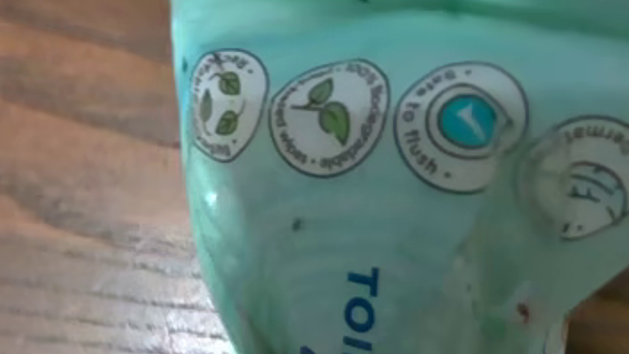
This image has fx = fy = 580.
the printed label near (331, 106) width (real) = 1.8 cm
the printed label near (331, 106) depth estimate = 8.3 cm
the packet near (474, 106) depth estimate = 8.3 cm
